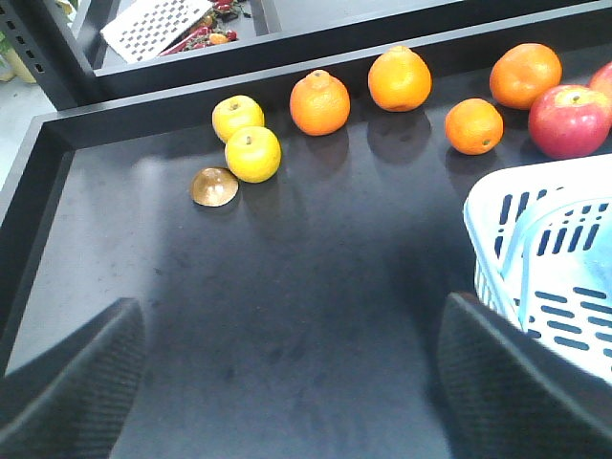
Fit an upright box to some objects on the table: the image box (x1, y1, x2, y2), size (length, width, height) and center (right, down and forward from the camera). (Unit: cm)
- orange fruit: [445, 98, 504, 155], [6.4, 5.5, 6.9], [22.4, -12.8, 64.4] cm
- yellow apple: [225, 126, 281, 183], [7.5, 6.4, 6.4], [-7.2, -9.8, 67.8] cm

